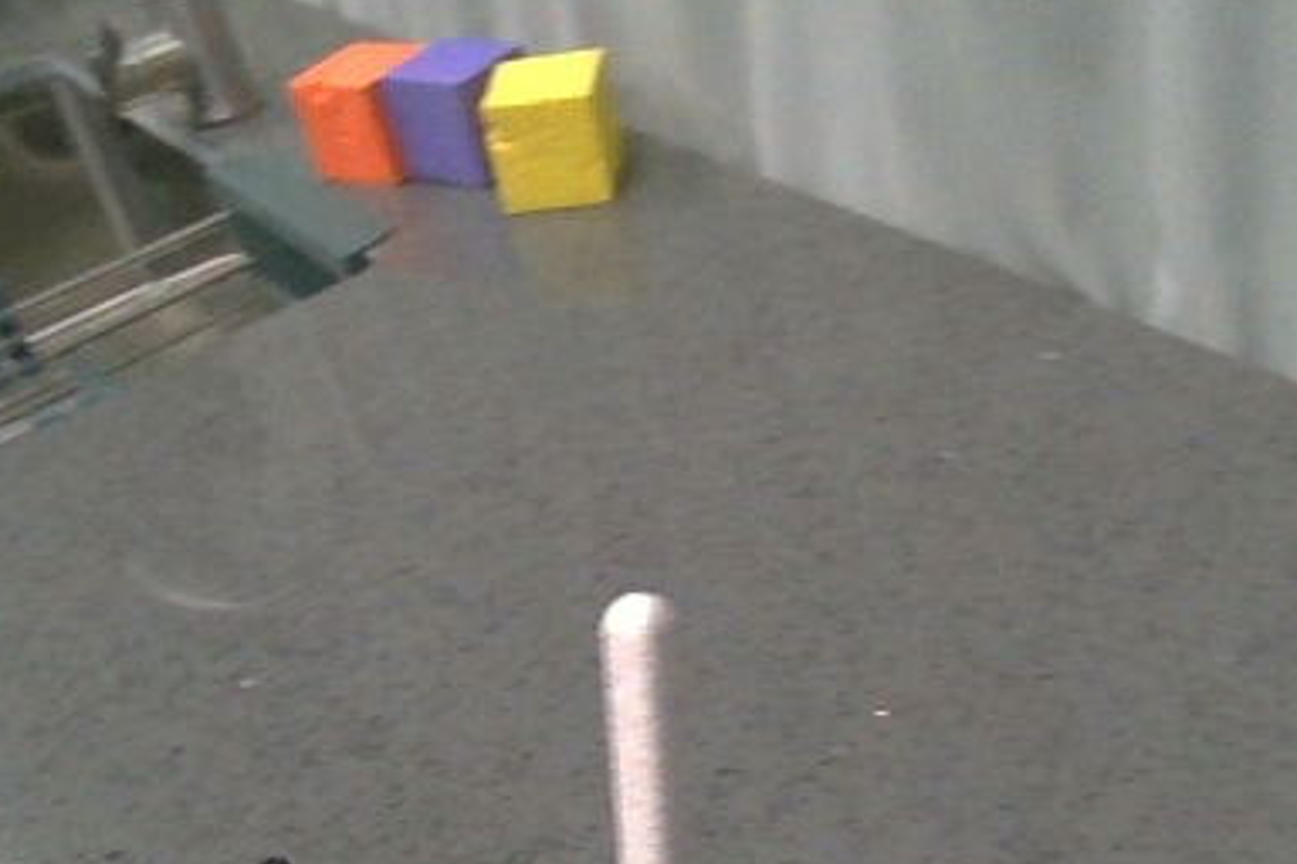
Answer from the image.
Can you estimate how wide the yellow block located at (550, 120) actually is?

2.8 inches

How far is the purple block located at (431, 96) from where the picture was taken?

29.7 inches

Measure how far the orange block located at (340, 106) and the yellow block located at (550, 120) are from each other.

6.1 inches

